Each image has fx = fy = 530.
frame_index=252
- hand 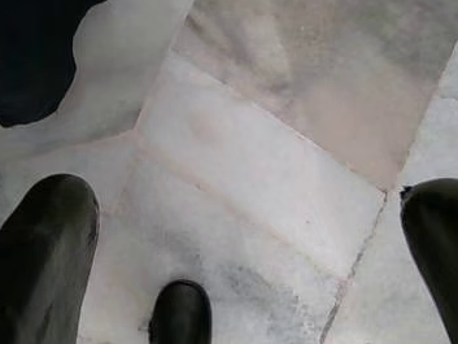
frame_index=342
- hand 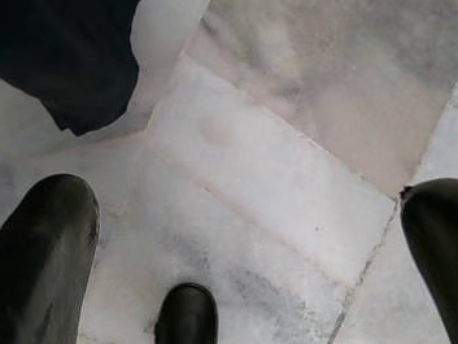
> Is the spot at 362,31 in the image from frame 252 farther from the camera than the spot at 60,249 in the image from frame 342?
Yes
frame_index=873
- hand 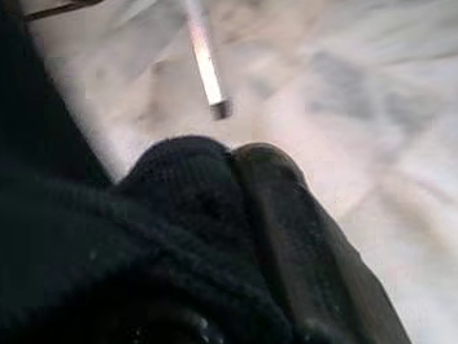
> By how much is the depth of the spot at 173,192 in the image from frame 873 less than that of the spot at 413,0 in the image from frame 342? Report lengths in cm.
58.5
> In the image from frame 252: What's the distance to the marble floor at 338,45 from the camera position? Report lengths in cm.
63.9
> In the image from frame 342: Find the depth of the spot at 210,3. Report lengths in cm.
64.0
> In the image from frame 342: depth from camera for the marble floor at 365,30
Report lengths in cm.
64.6
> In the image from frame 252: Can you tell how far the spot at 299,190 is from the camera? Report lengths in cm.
62.8
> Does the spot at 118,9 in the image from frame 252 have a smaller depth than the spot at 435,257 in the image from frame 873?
Yes
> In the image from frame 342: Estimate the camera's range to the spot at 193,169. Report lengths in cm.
62.8
